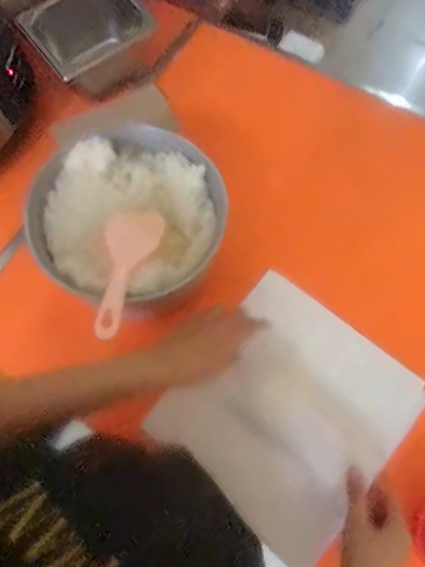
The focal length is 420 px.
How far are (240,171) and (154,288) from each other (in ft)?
1.40

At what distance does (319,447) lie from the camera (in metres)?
0.55

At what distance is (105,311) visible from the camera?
1.427ft

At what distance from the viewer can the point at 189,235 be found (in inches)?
22.16

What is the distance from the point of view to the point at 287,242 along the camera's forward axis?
84.6cm

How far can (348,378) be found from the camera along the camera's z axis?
0.56 m

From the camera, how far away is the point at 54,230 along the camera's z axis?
51.2 centimetres

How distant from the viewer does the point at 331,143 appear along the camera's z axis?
79.2 cm

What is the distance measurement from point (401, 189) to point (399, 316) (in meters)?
0.23

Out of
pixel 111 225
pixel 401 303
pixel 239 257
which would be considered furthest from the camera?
pixel 239 257

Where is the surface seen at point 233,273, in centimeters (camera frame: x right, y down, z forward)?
(4.2, -1.9, 85.6)

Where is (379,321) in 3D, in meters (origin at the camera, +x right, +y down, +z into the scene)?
(0.308, 0.069, 0.784)

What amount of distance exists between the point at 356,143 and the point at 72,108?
507 mm

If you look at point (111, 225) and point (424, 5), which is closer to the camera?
point (111, 225)

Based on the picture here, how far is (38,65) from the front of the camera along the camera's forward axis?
0.66 m

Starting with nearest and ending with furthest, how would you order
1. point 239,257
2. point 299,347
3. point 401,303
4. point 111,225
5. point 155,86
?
1. point 111,225
2. point 299,347
3. point 155,86
4. point 401,303
5. point 239,257

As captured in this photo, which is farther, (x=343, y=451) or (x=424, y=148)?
(x=424, y=148)

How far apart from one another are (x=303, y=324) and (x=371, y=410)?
5.38 inches

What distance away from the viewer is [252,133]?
0.79 m

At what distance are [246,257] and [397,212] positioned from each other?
29.3 centimetres

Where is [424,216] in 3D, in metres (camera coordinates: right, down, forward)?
(0.380, -0.120, 0.763)

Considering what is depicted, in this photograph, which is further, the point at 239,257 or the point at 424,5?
the point at 424,5

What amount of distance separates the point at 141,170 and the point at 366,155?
453 millimetres
